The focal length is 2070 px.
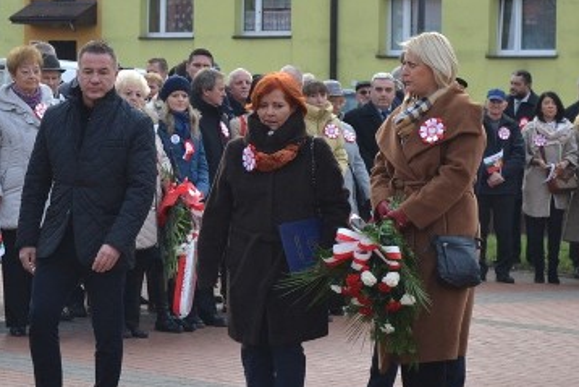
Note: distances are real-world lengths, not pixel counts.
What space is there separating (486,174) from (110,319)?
1154 centimetres

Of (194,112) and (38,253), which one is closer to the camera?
(38,253)

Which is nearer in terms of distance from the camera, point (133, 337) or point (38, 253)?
point (38, 253)

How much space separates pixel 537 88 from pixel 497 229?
18.6m

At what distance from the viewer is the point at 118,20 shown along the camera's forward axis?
45.6m

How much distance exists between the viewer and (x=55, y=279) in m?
10.6

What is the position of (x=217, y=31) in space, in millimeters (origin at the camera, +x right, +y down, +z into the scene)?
(-1531, -3449, 44150)

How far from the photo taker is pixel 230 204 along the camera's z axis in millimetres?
10361

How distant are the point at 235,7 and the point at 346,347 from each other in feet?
96.4

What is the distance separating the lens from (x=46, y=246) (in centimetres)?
1057

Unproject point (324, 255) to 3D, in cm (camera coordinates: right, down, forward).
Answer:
(17, 29, 997)

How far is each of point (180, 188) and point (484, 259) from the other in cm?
711

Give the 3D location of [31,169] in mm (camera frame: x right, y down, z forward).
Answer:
(-1344, -126, 10752)

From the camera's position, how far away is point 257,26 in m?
44.1

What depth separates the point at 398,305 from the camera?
9.65 m

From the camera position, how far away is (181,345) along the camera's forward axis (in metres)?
14.8

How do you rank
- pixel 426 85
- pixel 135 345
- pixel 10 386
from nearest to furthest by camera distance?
pixel 426 85
pixel 10 386
pixel 135 345

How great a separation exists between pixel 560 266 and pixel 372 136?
13.5 feet

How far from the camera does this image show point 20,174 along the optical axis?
1466cm

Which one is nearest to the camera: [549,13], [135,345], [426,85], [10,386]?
[426,85]

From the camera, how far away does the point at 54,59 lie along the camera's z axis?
17753 millimetres

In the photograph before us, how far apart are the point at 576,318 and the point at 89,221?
27.7ft

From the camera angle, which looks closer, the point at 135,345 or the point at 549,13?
the point at 135,345
